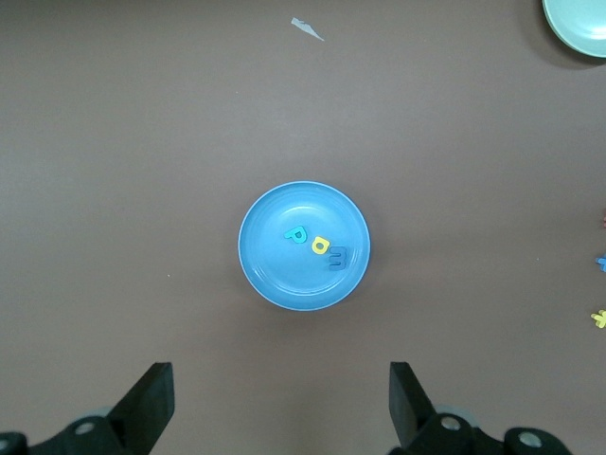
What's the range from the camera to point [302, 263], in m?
Close to 0.570 metres.
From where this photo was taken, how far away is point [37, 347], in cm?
It's about 60.5 centimetres away.
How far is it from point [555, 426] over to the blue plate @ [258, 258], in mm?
Somewhere around 565 millimetres.
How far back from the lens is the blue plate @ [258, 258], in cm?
It's 56.6 centimetres away.
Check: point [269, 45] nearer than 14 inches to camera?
nope
